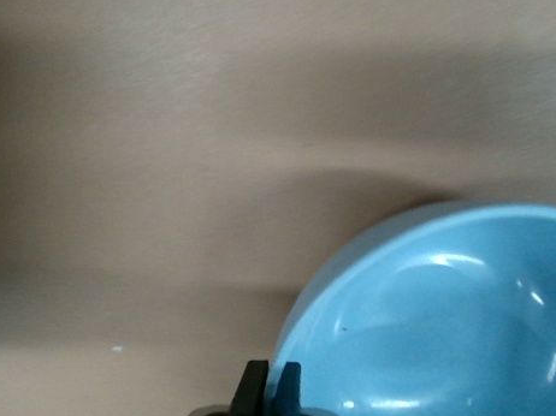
> Which is the more faraway one, the bowl located at (x=489, y=348) or the surface at (x=22, y=396)?
The surface at (x=22, y=396)
> 400 mm — is the surface at (x=190, y=405) closer than that to the camera? True or false?
True
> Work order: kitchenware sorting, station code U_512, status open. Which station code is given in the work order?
The station code in the work order is U_512.
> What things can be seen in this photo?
A shiny blue bowl and part of a black gripper are on or above a plain beige surface.
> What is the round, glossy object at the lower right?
A blue bowl
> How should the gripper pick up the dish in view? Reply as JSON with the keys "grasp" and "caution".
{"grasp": "pinch the rim with one finger inside and one outside", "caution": "grip gently and keep it level, as the glossy surface may slip"}
